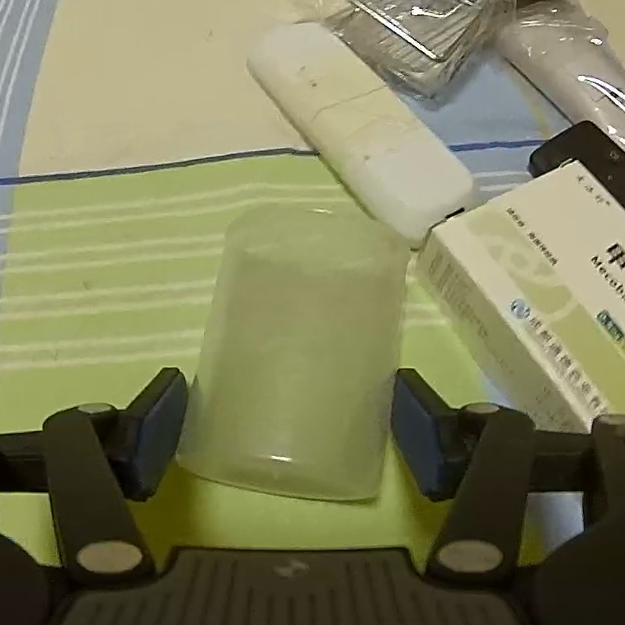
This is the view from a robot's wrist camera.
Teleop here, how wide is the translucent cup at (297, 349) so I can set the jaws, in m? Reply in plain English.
The span of the translucent cup at (297, 349) from edge to edge is 0.048 meters.

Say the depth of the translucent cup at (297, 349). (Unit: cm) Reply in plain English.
The range from the camera to the translucent cup at (297, 349) is 14.1 centimeters.

